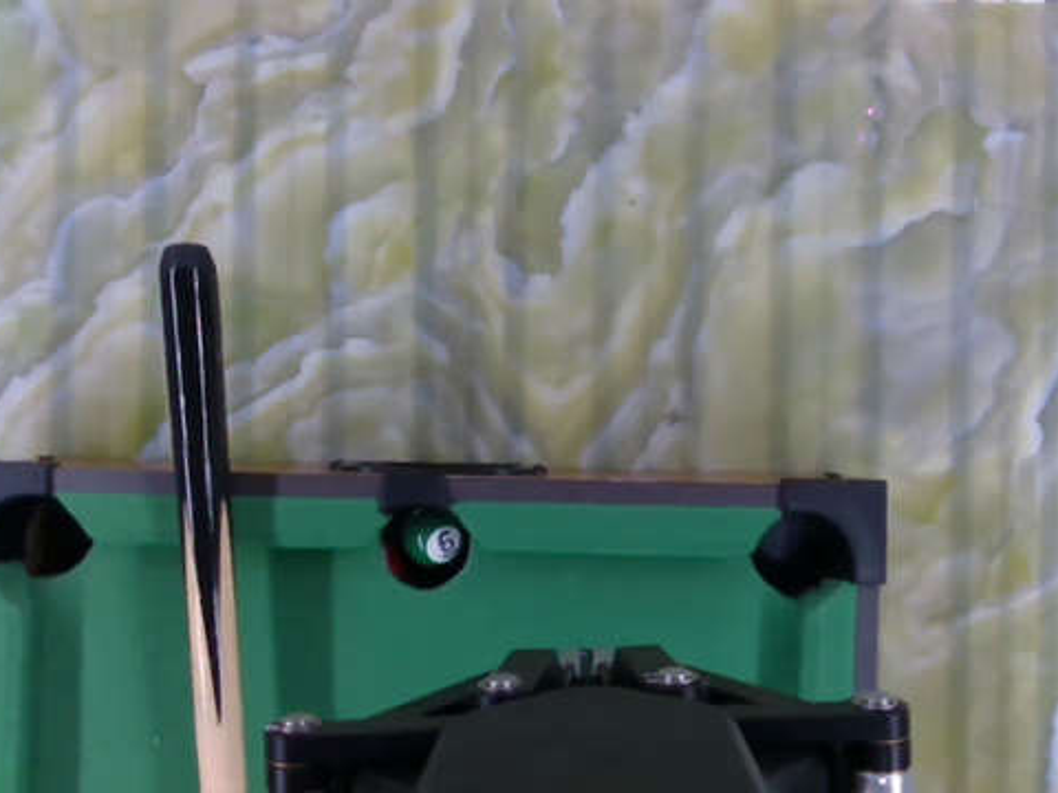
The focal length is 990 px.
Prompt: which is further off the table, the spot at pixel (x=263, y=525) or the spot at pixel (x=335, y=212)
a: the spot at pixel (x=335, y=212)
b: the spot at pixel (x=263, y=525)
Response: b

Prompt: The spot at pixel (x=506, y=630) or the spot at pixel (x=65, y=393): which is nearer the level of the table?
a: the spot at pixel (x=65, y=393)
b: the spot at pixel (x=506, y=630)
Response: a

